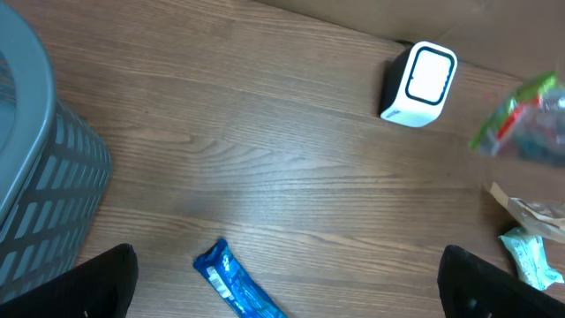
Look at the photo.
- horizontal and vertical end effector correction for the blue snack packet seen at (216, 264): 98 millimeters to the left and 249 millimeters down.
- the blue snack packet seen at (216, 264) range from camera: 418 millimeters.
